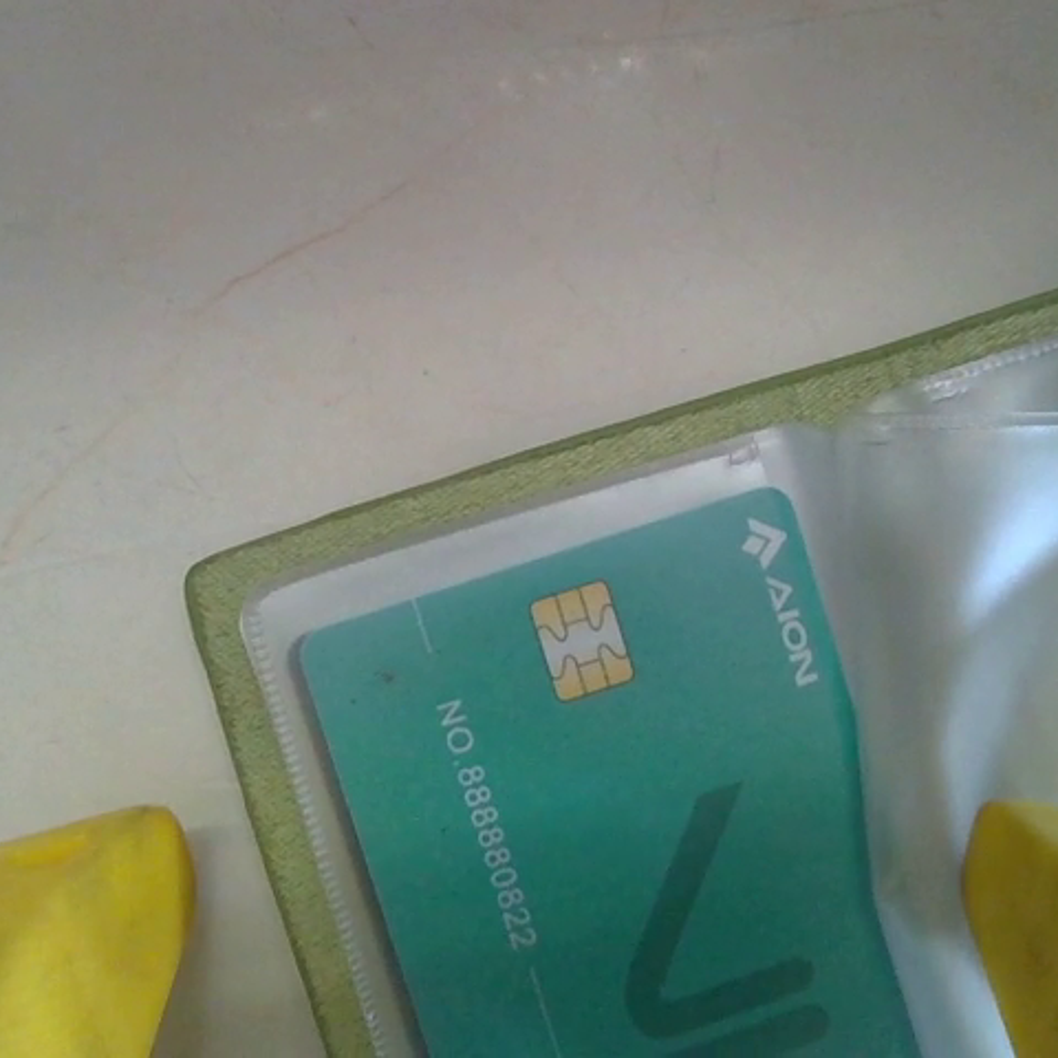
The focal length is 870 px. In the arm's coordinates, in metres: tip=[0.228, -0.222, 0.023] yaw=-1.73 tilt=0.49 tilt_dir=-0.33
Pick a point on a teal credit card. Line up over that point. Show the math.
Teal credit card: at (591, 743)
Where the gripper would land: (575, 849)
Offset right in the image ≈ 0.002 m
Offset up in the image ≈ 0.011 m
Image right, in the arm's axes = (cos(yaw), sin(yaw)) = (cos(-1.73), sin(-1.73)) = (-0.159, -0.987)
Image up, in the arm's axes = (-sin(yaw), cos(yaw)) = (0.987, -0.159)
Move = offset right × image right + offset up × image up = 0.002 × (-0.159, -0.987) + 0.011 × (0.987, -0.159) = (0.011, -0.004) m
Goal = tip + move = (0.228, -0.222) + (0.011, -0.004) = (0.239, -0.226) m
Distance to move = √(0.011² + (-0.004)²) = 0.012 m
Lined up already (within 0.02 m)? 0.012 < 0.02, so yes
